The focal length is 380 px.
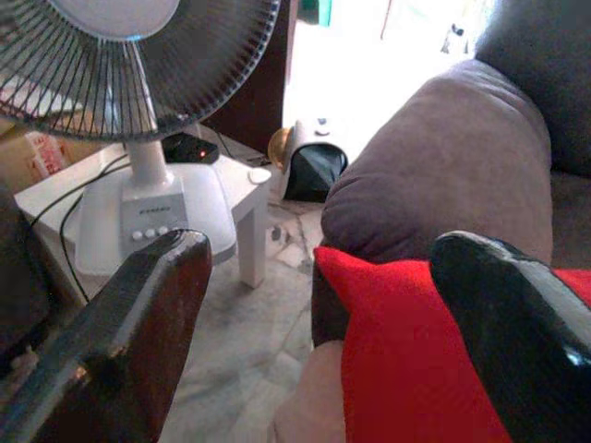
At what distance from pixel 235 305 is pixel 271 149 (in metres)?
0.473

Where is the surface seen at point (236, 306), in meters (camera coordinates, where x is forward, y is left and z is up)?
(0.890, 0.147, -0.210)

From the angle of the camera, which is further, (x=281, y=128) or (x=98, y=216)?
(x=281, y=128)

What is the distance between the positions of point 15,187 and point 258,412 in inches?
24.33

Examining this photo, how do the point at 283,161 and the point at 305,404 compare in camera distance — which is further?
the point at 283,161

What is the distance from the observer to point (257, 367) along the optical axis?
795 millimetres

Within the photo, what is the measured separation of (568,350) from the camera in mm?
57

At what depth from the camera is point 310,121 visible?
1.041 metres

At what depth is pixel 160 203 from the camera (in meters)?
0.569

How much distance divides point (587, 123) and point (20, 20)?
80.4cm

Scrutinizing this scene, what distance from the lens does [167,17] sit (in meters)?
0.297

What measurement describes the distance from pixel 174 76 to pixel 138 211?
248 mm

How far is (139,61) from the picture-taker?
35.4cm

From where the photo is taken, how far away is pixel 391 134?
1.514 ft

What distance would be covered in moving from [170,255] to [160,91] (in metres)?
0.356

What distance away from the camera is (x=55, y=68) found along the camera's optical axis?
1.060 feet

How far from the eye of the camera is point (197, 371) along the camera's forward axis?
2.558 ft

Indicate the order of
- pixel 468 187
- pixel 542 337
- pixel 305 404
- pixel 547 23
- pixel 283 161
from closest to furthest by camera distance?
pixel 542 337 < pixel 468 187 < pixel 305 404 < pixel 547 23 < pixel 283 161

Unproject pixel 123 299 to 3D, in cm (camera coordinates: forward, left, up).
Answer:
(6.4, 3.1, -1.4)

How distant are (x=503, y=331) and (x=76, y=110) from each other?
1.323 feet

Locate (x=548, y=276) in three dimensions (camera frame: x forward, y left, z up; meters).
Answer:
(0.071, -0.048, -0.011)

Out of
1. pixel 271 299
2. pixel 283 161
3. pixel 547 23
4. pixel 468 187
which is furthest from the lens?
pixel 283 161

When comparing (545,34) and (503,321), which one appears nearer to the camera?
(503,321)
